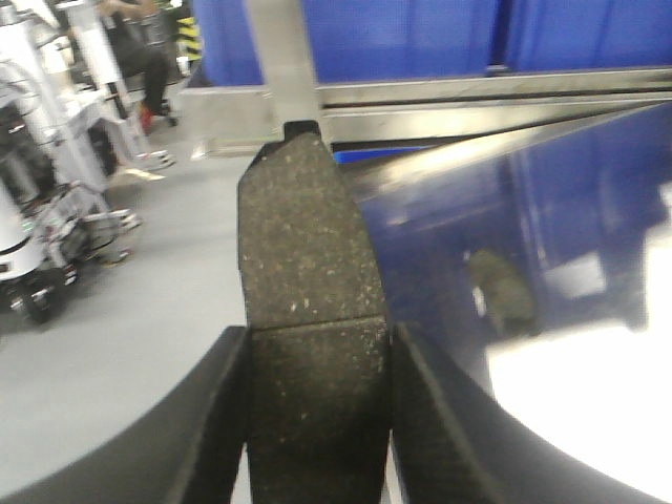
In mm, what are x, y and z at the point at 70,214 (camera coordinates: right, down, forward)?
(-1003, -55, 2063)

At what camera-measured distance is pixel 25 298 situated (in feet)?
5.953

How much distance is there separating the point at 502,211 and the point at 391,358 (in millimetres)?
478

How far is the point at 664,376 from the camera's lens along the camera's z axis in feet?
1.128

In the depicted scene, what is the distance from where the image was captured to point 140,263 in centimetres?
213.6

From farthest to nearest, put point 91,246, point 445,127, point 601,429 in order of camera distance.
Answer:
point 91,246 → point 445,127 → point 601,429

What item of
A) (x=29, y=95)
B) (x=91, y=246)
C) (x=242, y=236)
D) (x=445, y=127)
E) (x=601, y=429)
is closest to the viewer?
(x=242, y=236)

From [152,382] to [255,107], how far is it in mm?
1126

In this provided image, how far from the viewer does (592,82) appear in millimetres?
755

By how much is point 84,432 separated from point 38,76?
139.0 centimetres

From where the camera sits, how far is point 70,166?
7.142 ft

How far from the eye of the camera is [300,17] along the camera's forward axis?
2.069ft

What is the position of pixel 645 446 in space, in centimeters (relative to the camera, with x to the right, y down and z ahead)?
(18.8, 12.8, 30.4)

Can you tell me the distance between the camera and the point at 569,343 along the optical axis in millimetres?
382

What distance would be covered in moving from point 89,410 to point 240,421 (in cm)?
163.4

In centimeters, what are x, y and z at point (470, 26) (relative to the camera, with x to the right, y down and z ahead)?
(22.1, -30.4, 78.4)

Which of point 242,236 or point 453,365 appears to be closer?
point 453,365

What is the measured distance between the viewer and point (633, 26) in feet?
2.491

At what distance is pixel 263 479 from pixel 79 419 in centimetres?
161.4

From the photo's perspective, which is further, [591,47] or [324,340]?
[591,47]

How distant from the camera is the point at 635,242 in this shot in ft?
1.548

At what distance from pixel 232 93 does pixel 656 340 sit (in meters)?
0.568

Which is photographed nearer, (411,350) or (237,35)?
(411,350)
